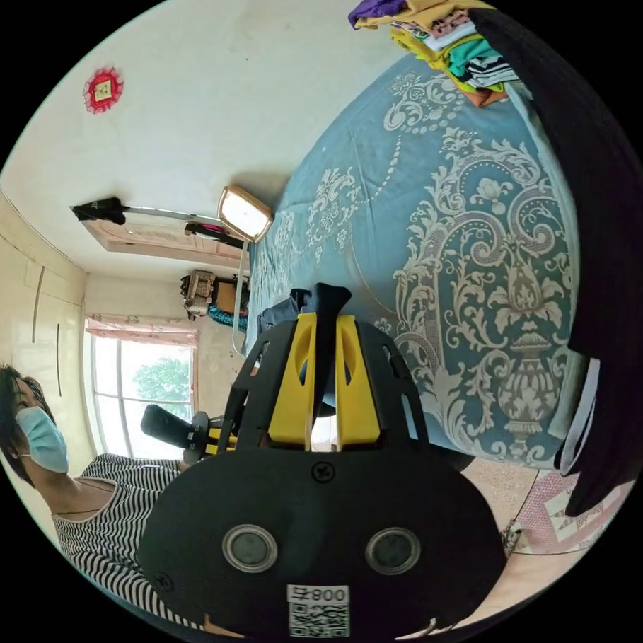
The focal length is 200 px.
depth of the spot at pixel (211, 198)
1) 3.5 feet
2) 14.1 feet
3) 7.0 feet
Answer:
1
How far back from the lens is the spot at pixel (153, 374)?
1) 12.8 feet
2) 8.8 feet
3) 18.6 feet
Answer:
2
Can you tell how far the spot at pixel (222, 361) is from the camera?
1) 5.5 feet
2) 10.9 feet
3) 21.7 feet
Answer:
2
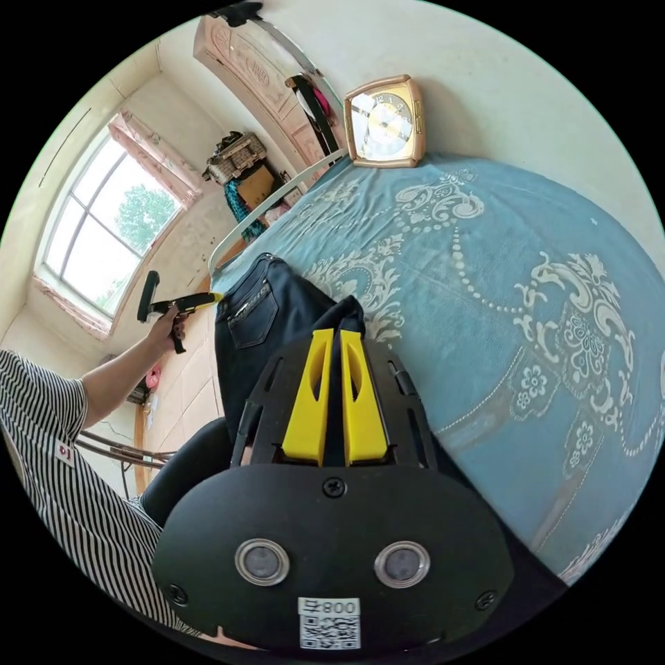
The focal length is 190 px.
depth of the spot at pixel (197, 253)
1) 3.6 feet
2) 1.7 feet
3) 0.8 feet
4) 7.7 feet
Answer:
4
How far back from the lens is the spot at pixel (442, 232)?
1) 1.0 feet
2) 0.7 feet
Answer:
1
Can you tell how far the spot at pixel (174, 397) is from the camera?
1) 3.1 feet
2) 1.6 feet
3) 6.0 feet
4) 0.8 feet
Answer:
3
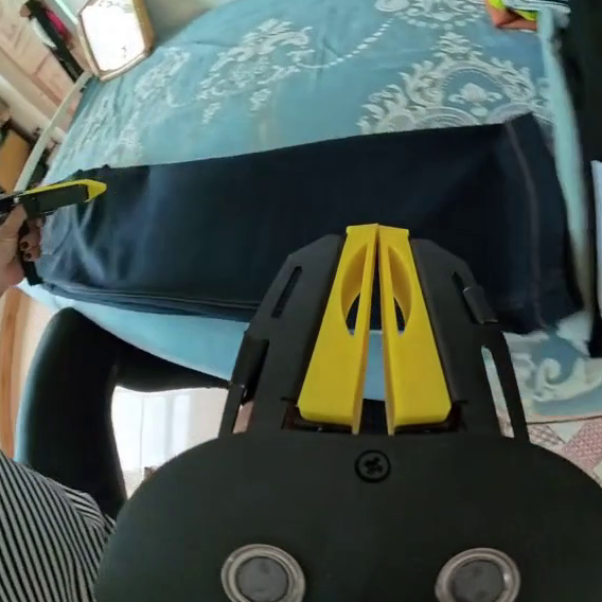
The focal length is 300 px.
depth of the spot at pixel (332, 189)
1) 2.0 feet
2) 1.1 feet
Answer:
2
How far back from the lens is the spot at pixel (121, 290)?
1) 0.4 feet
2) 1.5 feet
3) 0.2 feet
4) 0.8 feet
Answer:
2
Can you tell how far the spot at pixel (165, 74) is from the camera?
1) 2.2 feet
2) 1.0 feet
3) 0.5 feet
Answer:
1
